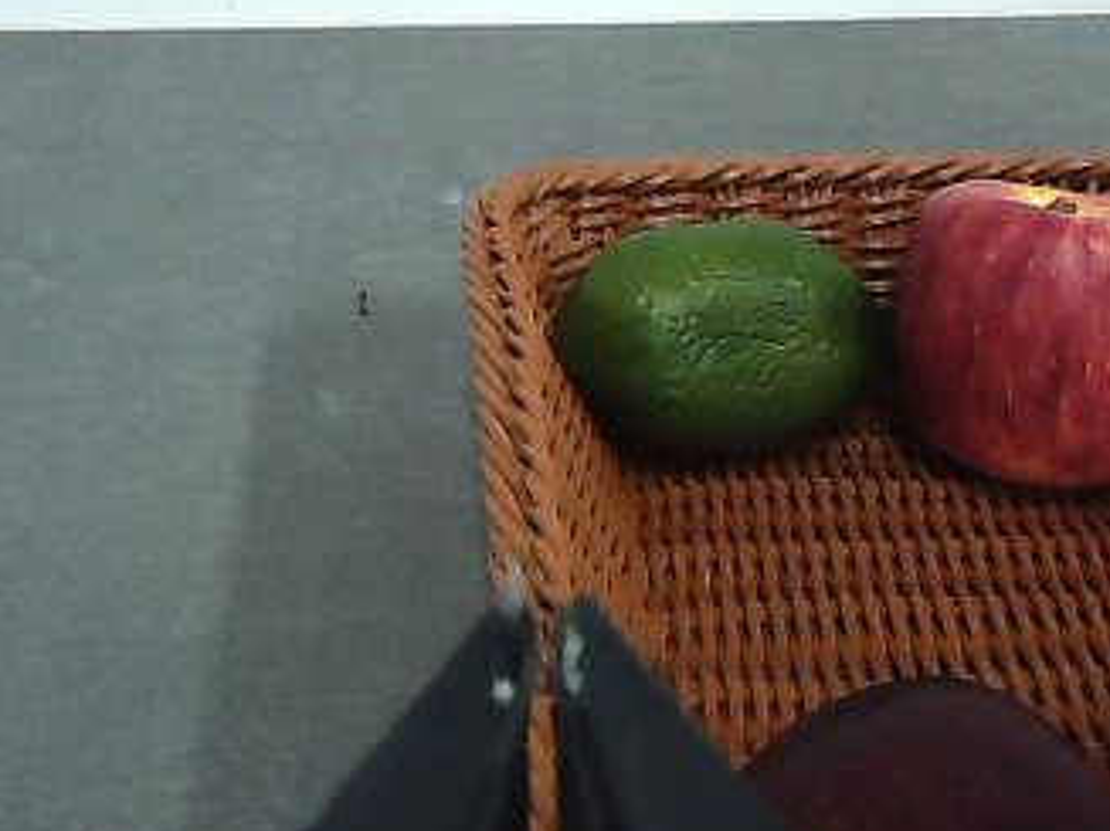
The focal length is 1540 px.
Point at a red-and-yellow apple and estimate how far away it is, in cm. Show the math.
Location: (1050, 306)
Edge pixels: (1032, 483), (1065, 190)
Span in the image = sqrt((1065 - 1032)^2 + (483 - 190)^2) = 295 px
Actual span: about 6.8 cm
Distance = focal length * actual span / span in the image = 1540 * 6.8 / 295 = 35.5 cm
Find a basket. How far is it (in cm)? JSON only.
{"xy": [796, 578], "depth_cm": 34.2}
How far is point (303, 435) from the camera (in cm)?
41.3
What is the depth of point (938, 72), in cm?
69.0
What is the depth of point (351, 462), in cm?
40.1
